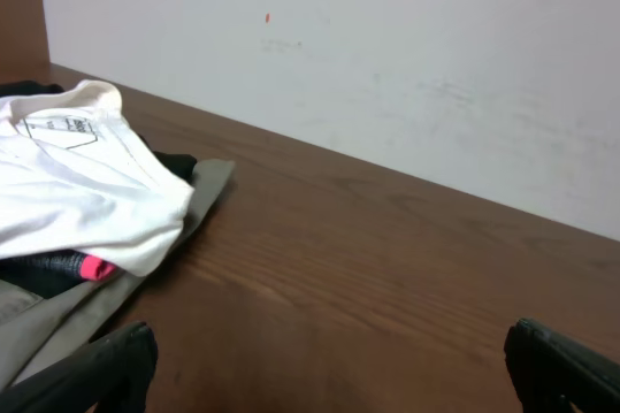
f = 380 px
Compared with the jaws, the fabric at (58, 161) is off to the left.
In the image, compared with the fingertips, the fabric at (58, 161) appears higher.
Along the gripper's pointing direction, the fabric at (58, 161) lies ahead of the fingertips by 16.7 centimeters.
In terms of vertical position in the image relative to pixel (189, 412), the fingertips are further up.
